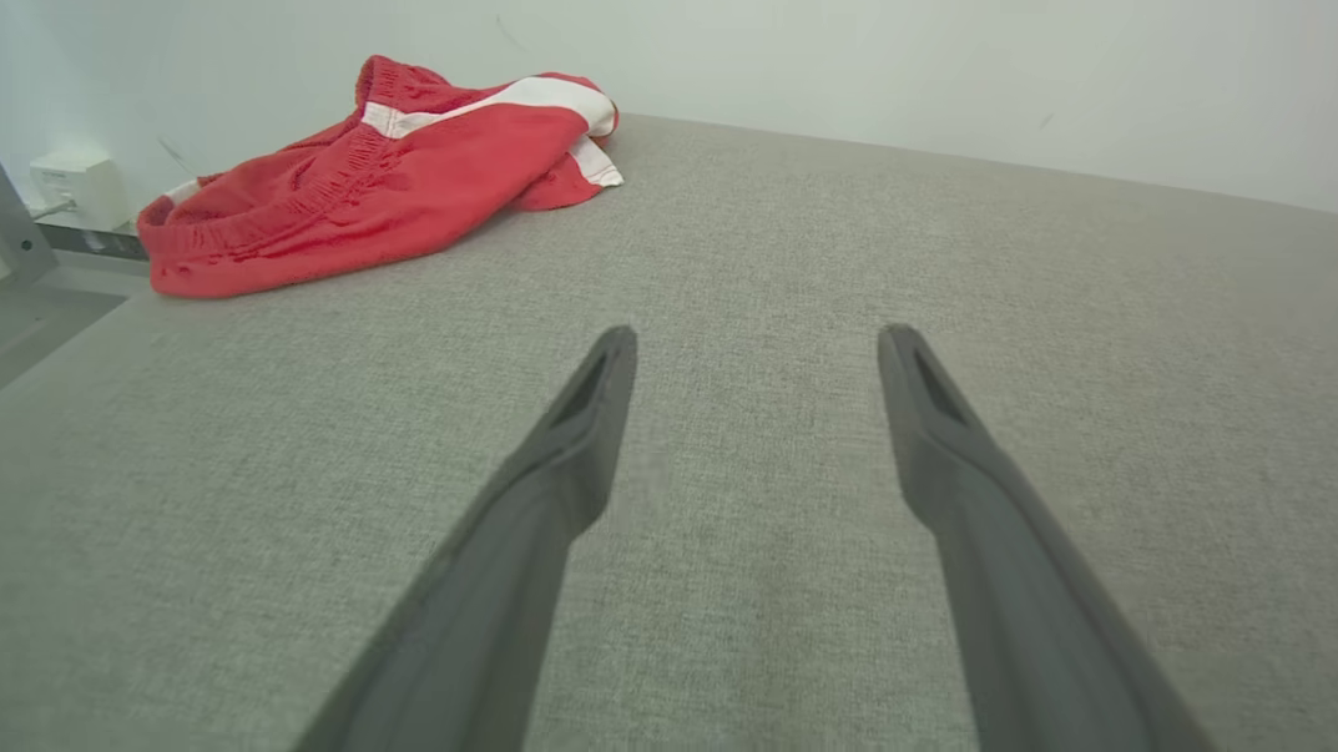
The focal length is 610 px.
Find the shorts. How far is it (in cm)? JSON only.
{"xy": [374, 180], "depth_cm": 32.2}
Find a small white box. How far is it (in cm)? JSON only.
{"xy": [76, 186], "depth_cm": 71.4}
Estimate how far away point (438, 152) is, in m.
0.331
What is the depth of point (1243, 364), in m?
0.271
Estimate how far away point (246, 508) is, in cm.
19.3
